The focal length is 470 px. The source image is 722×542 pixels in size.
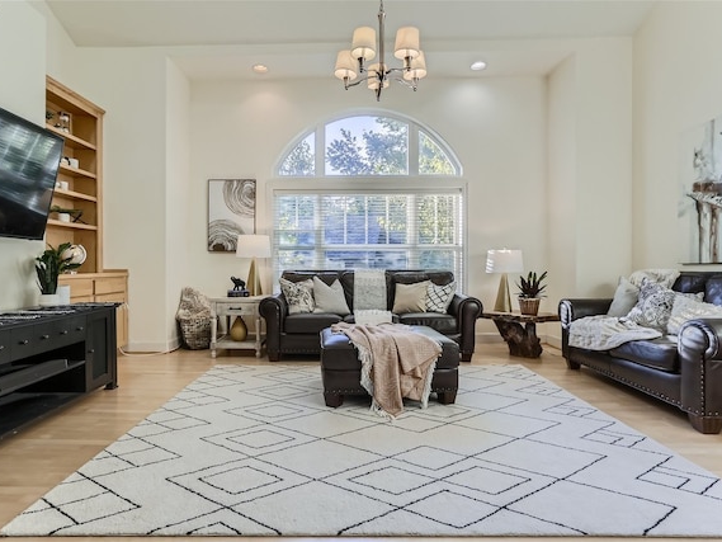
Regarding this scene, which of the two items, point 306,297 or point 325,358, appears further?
point 306,297

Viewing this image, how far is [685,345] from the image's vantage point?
9.43ft

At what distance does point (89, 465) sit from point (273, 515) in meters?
1.08

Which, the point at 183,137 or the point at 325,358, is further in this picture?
the point at 183,137

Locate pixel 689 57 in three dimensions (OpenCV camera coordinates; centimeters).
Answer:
(299, -194, 433)

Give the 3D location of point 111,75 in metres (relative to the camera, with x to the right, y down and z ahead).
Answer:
(-2.84, -2.22, 5.21)

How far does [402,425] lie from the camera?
285cm

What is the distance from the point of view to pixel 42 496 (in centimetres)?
192

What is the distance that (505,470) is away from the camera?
222 centimetres

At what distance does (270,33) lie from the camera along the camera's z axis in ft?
16.8

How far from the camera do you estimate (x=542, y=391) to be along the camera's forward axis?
368cm

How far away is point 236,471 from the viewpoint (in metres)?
2.17

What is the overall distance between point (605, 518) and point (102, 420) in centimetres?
283

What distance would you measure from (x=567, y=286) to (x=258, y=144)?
415cm

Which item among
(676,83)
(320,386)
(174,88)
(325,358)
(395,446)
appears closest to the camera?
(395,446)

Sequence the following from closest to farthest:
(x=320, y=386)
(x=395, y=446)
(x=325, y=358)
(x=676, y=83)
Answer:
(x=395, y=446), (x=325, y=358), (x=320, y=386), (x=676, y=83)

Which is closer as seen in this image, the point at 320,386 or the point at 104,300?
the point at 320,386

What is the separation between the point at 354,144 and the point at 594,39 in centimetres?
293

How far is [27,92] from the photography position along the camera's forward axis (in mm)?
3487

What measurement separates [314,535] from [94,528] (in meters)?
0.81

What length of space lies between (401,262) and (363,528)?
14.8 feet

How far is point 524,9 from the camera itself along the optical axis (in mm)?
4908

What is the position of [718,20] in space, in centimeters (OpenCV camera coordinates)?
(298, -208, 397)
